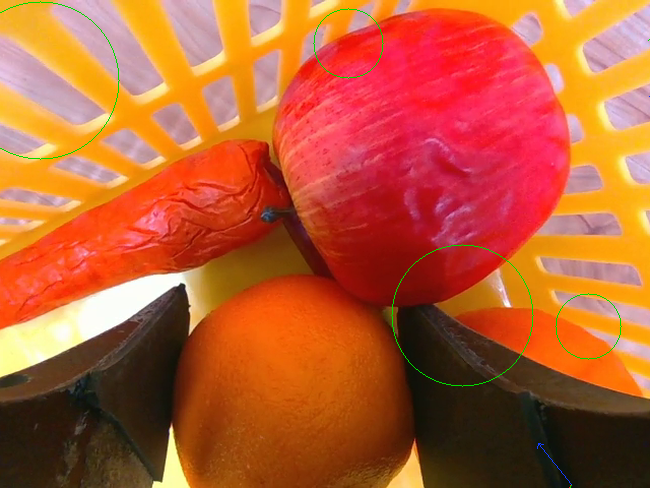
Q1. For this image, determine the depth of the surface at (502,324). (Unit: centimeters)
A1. About 14.0 cm.

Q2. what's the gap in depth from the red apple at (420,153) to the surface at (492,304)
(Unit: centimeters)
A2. About 8.5 cm.

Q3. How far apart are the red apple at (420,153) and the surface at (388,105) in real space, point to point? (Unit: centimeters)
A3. About 1.2 cm.

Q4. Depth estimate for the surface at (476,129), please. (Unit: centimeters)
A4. About 9.5 cm.

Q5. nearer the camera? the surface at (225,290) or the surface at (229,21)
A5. The surface at (229,21).

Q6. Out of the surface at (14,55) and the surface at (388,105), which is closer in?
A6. The surface at (388,105).

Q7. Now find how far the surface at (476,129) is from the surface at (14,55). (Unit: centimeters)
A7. About 16.6 cm.

